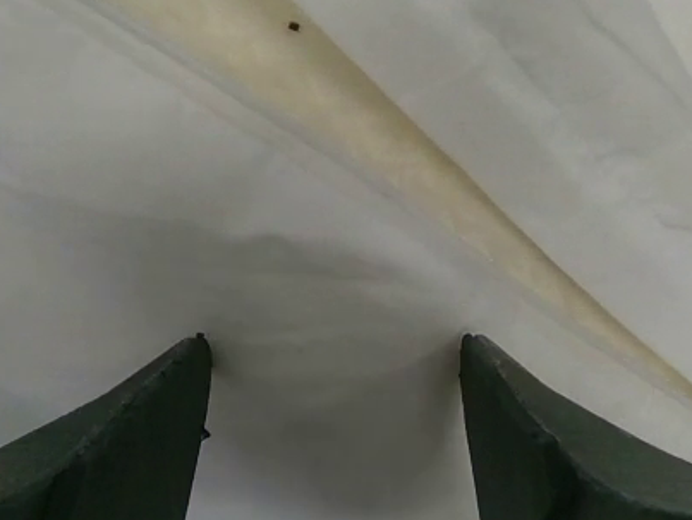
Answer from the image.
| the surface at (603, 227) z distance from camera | 5.9 in |
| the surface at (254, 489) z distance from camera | 6.5 in |
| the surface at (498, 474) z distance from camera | 4.3 in |
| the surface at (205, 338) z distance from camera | 5.8 in |
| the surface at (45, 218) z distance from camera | 5.9 in |
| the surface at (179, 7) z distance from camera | 5.5 in |
